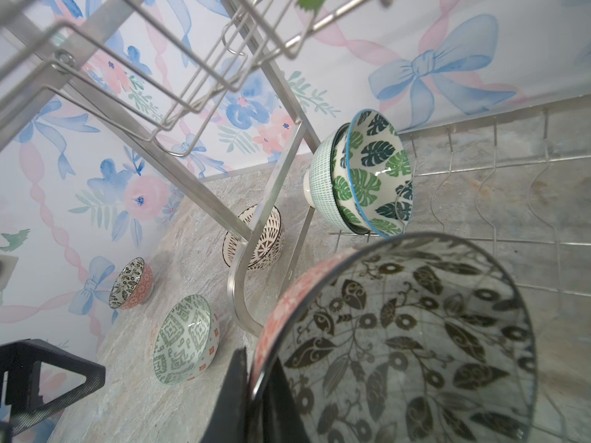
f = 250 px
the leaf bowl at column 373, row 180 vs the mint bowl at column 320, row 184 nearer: The mint bowl
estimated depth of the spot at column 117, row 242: 632 millimetres
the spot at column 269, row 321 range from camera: 82 millimetres
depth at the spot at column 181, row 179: 179 millimetres
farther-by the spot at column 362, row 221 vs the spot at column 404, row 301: 107 millimetres
